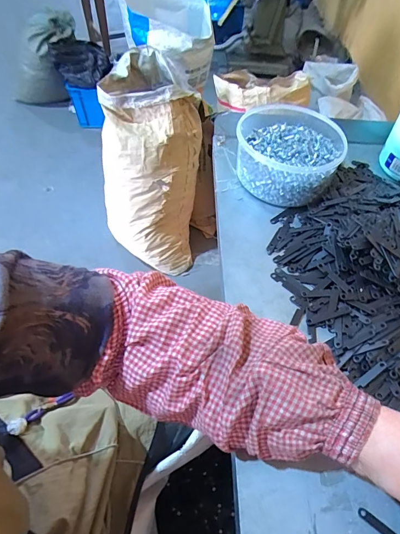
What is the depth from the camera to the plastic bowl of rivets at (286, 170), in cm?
49.8
